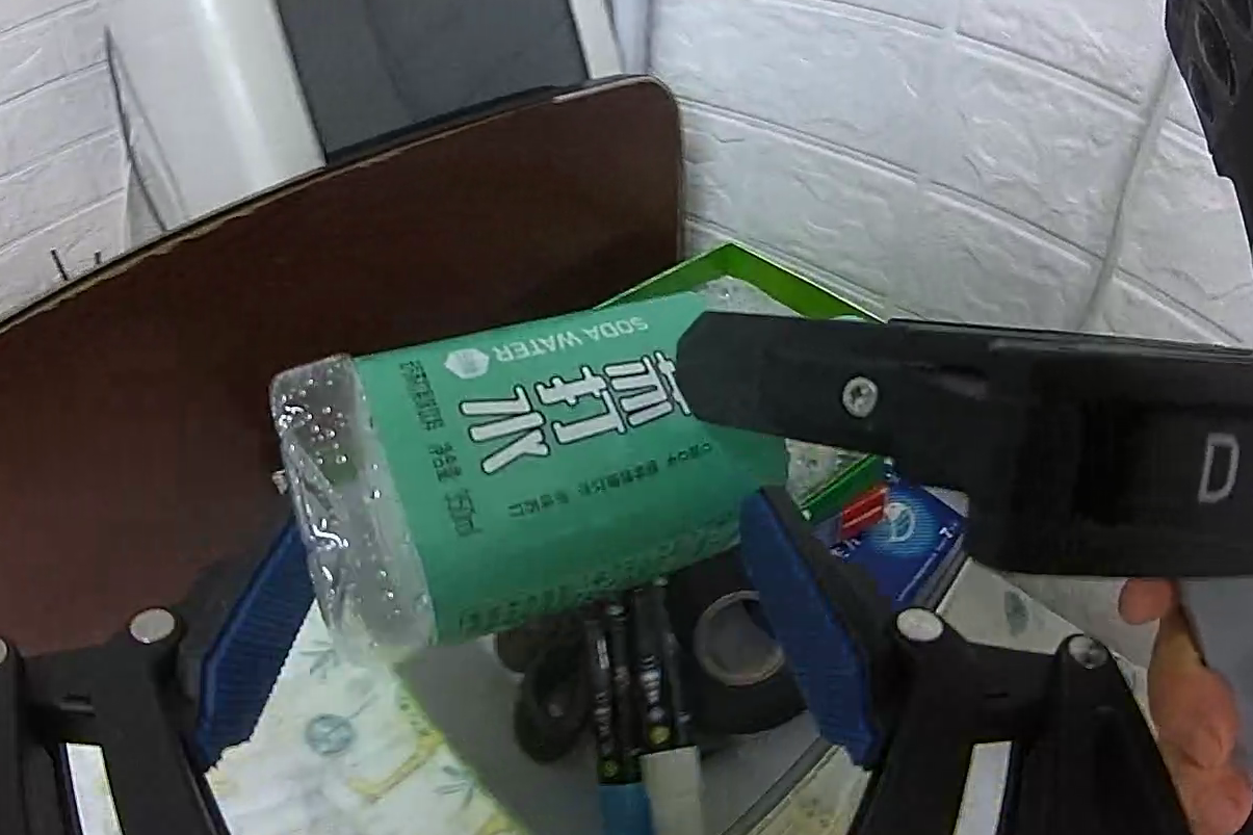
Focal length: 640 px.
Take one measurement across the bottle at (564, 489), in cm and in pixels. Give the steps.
Physical size ≈ 5.8 cm
Edges: (516, 325), (597, 598)
Size in the image = √((597 − 516)² + (598 − 325)²) = 285 px
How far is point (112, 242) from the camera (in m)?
0.58
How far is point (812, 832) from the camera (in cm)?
16.0
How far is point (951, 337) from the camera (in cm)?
7.2
